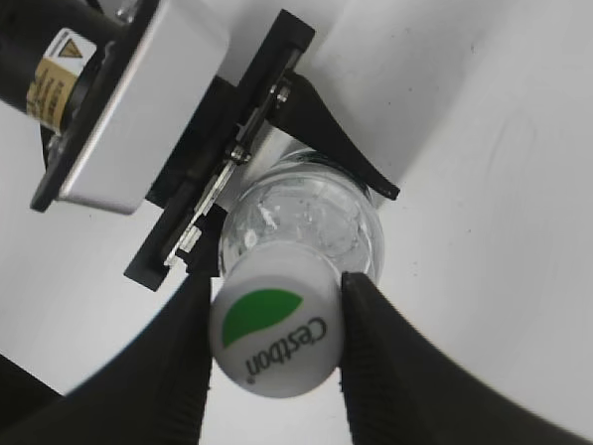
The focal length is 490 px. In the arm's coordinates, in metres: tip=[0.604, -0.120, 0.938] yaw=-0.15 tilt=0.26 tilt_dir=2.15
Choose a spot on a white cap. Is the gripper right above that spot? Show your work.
White cap: at (275, 332)
Spot straight below the gripper: (277, 313)
Error right in the image ≈ 0.003 m
Error up in the image ≈ 0.003 m
Image right, in the arm's axes = (cos(yaw), sin(yaw)) = (cos(-0.15), sin(-0.15)) = (0.989, -0.149)
Image up, in the arm's axes = (-sin(yaw), cos(yaw)) = (0.149, 0.989)
Move = error right × image right + error up × image up = 0.003 × (0.989, -0.149) + 0.003 × (0.149, 0.989) = (0.003, 0.003) m
Target = tip + move = (0.604, -0.120) + (0.003, 0.003) = (0.607, -0.117) m
Length of the move = √(0.003² + 0.003²) = 0.004 m
Lined up (within 0.02 m)? 0.004 < 0.02, so yes
